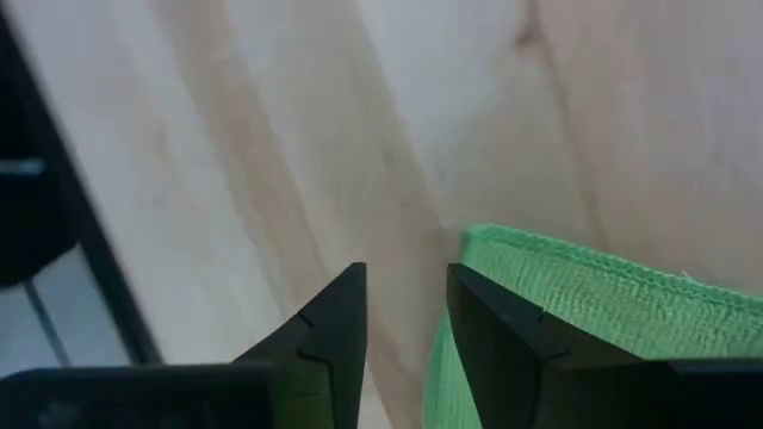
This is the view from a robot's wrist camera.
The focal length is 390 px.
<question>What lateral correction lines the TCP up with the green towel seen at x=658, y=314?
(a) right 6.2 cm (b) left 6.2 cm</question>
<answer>(a) right 6.2 cm</answer>
